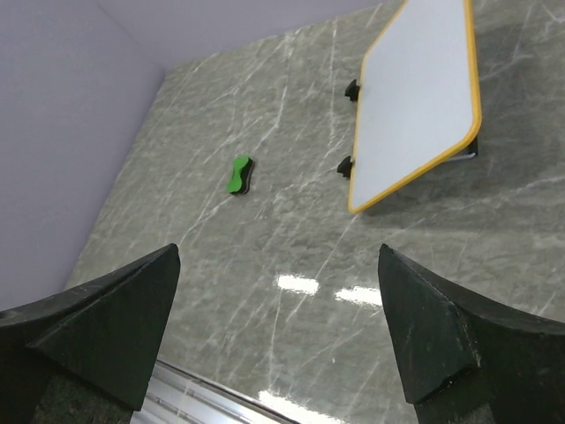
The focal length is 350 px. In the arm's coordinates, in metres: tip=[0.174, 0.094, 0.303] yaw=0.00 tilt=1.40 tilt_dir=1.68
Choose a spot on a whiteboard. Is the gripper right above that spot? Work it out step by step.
Whiteboard: pixel (418, 106)
Spot straight below the gripper: (428, 339)
Offset right in the image ≈ 0.051 m, ignoring height (the point only appears left of the landing spot because of the viewpoint)
Offset up in the image ≈ 0.225 m
Image right, in the arm's axes = (cos(yaw), sin(yaw)) = (cos(0.00), sin(0.00)) = (1.000, 0.000)
Image up, in the arm's axes = (-sin(yaw), cos(yaw)) = (0.000, 1.000)
Move = offset right × image right + offset up × image up = 0.051 × (1.000, 0.000) + 0.225 × (0.000, 1.000) = (0.051, 0.225) m
Goal = tip + move = (0.174, 0.094) + (0.051, 0.225) = (0.225, 0.319) m
Distance to move = √(0.051² + 0.225²) = 0.231 m
Lined up (within 0.02 m)? 0.231 ≥ 0.02, so no
